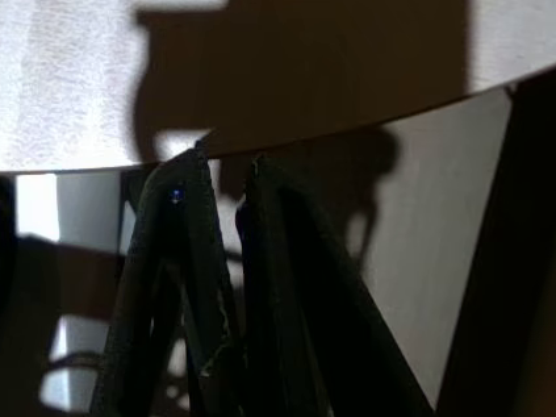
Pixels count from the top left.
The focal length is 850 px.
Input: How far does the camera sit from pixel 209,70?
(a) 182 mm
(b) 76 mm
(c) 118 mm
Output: a
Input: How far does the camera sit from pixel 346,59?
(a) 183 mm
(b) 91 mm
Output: a
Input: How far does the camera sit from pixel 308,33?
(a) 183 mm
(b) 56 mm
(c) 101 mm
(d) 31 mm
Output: a
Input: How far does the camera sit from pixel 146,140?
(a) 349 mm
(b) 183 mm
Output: b
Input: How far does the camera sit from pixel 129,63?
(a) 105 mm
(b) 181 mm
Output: b
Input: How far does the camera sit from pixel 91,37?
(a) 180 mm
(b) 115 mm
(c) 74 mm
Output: a
